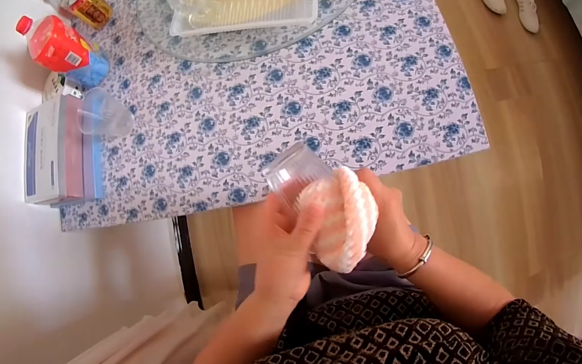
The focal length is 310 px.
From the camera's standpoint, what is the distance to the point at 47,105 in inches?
16.97

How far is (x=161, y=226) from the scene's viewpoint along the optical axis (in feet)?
3.097

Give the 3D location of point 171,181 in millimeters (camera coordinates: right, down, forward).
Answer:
(-191, 2, 470)

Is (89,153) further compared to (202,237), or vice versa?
(202,237)

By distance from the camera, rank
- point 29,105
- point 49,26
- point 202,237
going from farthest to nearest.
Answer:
point 202,237 → point 29,105 → point 49,26

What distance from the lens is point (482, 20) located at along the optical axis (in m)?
1.007

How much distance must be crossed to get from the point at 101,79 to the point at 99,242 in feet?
1.308

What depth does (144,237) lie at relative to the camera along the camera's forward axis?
836mm

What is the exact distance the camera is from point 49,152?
1.382 ft

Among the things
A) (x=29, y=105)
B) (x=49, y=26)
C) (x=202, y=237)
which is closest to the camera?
(x=49, y=26)

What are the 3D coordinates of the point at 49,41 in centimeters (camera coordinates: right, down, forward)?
(-40.4, -21.8, 35.2)

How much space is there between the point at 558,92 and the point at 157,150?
146.6 centimetres

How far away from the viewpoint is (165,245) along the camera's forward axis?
942mm

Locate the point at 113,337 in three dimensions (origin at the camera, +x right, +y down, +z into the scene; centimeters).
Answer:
(-28.5, 25.9, 39.2)

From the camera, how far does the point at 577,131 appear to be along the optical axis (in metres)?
0.872

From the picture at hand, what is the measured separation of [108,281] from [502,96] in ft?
4.695

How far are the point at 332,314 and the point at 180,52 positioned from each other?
48.3cm

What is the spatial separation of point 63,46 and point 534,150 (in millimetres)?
1439

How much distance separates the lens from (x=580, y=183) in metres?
0.867

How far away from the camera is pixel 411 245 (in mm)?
305

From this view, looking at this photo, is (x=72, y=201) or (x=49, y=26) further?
(x=72, y=201)

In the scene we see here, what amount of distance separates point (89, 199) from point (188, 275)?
60.0 cm
